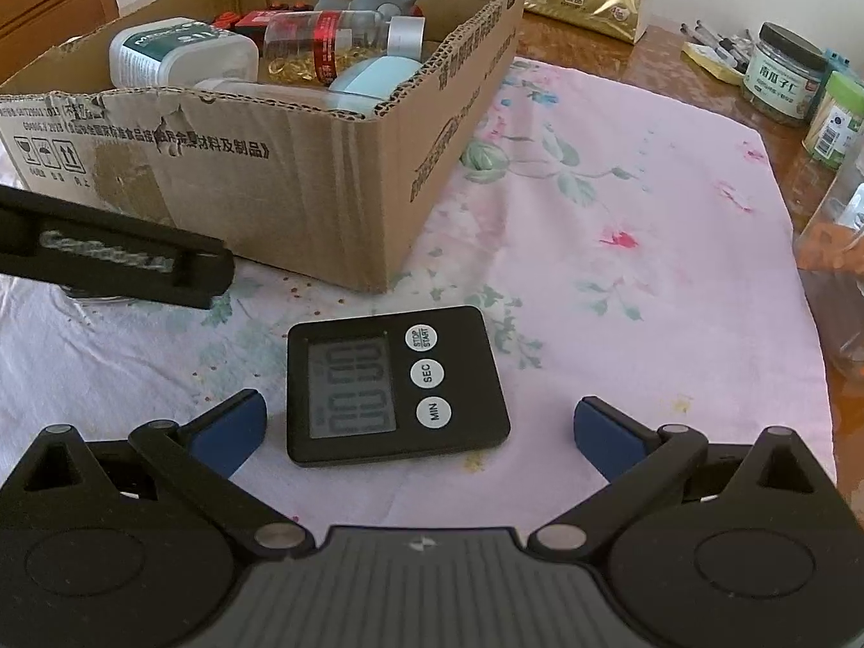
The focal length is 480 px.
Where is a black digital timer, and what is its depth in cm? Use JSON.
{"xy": [396, 387], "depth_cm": 14.9}
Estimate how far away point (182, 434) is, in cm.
9.1
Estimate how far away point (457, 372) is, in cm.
15.2
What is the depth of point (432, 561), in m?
0.052
